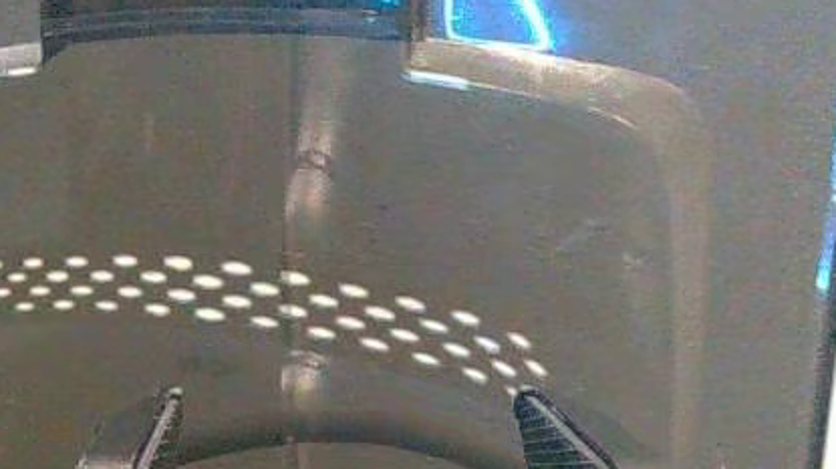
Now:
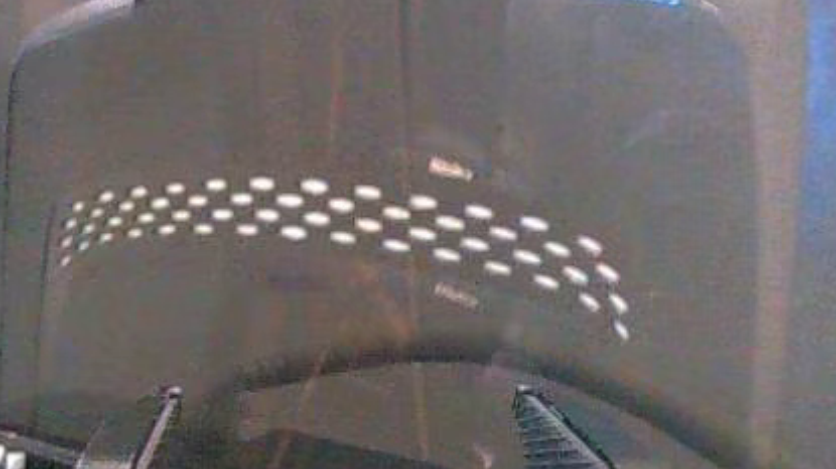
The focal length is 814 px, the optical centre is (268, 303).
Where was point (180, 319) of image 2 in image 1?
[75, 400]
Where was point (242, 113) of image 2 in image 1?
[159, 188]
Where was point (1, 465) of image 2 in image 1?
out of view
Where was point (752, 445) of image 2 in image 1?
out of view
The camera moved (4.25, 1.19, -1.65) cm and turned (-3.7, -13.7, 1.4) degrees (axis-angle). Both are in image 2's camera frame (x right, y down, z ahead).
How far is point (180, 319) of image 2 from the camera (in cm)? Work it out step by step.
Same point in image 1: (75, 400)
Lens distortion: small
Without the rotation = (75, 400) rotated by (3.7, 13.7, -1.4) degrees = (275, 347)
Disparity in x = 275 - 180 = 95 px
Pixels from centre = 275 - 268 = 7 px
Depth = (focal length * move right - pixels from centre * move ahead) / disparity = (814 * 4.25 - 7 * (-1.65)) / 95 = (3459.5 - (-11.55)) / 95 = 3471.05 / 95 = 36.5 cm
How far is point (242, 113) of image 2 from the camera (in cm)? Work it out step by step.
Same point in image 1: (159, 188)
Lens distortion: small
Without the rotation = (159, 188) rotated by (3.7, 13.7, -1.4) degrees = (351, 134)
Disparity in x = 351 - 242 = 109 px
Pixels from centre = 351 - 268 = 83 px
Depth = (focal length * move right - pixels from centre * move ahead) / disparity = (814 * 4.25 - 83 * (-1.65)) / 109 = (3459.5 - (-136.95)) / 109 = 3596.45 / 109 = 33.0 cm
